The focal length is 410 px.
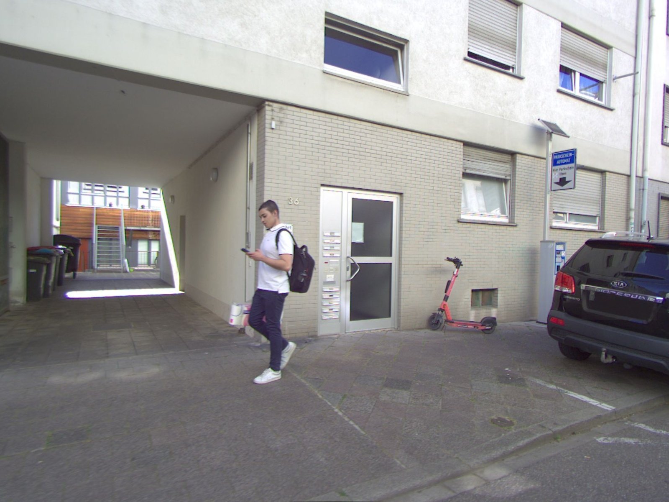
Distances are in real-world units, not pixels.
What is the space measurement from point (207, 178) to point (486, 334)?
19.3 feet

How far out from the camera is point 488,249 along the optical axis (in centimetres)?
788

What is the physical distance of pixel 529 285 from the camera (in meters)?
8.56

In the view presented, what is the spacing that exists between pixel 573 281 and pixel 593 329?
56cm

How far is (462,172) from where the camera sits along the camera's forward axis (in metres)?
8.05

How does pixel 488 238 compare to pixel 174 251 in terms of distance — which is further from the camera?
pixel 174 251

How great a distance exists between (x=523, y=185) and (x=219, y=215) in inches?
237

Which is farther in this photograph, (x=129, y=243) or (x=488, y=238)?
(x=129, y=243)

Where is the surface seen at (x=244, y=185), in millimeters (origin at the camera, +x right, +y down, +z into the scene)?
(-1328, -925, 6080)

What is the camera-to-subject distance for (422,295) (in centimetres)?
708

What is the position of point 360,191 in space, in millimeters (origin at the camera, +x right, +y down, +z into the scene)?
(408, -891, 6460)

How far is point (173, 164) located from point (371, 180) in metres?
6.17

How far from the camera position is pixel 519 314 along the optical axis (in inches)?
329

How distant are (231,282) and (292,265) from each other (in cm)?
284

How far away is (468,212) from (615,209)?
5063 mm

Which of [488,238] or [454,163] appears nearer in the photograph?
[454,163]

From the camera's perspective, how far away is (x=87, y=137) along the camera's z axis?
790 cm

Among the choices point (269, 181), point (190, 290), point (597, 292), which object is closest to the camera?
point (597, 292)

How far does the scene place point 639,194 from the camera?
408 inches

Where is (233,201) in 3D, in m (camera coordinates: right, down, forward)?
(-1.65, -0.77, 6.72)

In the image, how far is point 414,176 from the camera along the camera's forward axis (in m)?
6.96

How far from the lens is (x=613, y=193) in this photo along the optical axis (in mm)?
10124

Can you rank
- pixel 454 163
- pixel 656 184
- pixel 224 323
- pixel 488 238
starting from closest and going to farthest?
pixel 224 323, pixel 454 163, pixel 488 238, pixel 656 184
